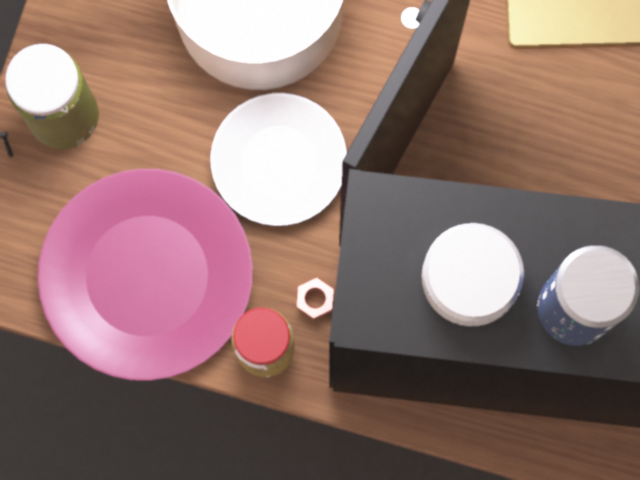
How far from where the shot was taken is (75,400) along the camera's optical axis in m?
2.511

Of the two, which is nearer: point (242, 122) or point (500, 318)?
point (500, 318)

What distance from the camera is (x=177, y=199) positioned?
1809 mm

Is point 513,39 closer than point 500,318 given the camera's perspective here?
No

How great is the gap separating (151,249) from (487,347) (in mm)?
550

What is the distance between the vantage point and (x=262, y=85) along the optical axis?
1.827 m

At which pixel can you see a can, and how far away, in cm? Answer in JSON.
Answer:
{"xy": [588, 295], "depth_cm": 126.3}

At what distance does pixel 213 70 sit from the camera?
1.818m

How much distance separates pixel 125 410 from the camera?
250.8cm

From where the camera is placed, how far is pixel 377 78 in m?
1.848

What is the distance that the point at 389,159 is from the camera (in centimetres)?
168.6

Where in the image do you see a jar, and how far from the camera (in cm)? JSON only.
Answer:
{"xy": [52, 96], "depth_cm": 168.7}

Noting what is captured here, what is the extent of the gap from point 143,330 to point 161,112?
0.255 meters

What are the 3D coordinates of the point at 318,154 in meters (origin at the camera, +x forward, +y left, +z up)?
(1.825, 0.002, 0.098)

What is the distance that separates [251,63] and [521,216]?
454mm

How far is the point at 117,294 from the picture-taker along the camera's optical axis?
5.896ft

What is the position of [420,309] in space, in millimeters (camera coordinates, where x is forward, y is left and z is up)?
(1385, -87, -60)

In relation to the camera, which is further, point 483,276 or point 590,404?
point 590,404

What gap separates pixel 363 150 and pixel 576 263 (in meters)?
0.240
